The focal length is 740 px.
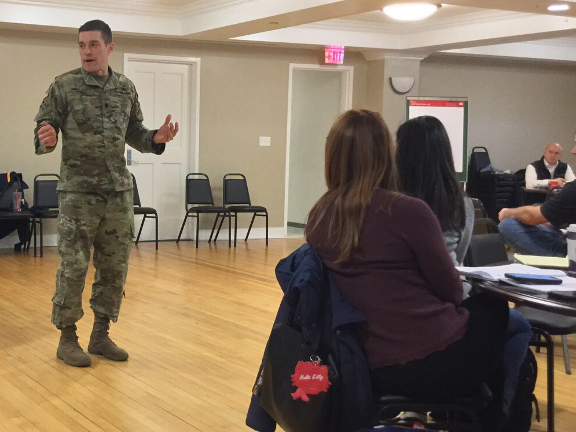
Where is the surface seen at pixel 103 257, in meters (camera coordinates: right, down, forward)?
(-0.92, 0.21, 3.69)

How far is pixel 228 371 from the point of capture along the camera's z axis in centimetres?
367

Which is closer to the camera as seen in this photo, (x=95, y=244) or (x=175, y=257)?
(x=95, y=244)

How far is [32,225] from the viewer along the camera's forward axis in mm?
7709

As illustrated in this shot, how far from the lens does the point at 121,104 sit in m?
3.67

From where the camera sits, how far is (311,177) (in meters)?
10.7

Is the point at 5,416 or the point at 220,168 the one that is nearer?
the point at 5,416

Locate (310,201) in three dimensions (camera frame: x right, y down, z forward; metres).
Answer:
(0.33, -0.21, 10.69)

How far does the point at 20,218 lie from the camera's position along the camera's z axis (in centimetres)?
733

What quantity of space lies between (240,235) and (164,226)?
981mm

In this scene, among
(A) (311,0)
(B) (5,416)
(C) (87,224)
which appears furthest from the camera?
(A) (311,0)

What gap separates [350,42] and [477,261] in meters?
6.19

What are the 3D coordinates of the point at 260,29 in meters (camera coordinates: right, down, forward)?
(-0.28, -1.94, 7.71)

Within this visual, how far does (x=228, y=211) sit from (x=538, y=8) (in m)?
3.95

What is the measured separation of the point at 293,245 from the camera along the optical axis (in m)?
8.90

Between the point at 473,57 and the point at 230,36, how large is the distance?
406 centimetres

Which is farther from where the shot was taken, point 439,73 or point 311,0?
point 439,73

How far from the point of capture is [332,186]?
2110mm

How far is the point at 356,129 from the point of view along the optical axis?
2042 mm

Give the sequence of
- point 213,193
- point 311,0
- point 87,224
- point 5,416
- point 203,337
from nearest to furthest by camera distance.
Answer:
point 5,416 → point 87,224 → point 203,337 → point 311,0 → point 213,193

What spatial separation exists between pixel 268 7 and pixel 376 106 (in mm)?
3213

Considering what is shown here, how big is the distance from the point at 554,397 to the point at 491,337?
161 cm

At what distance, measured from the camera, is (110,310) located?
12.4 ft
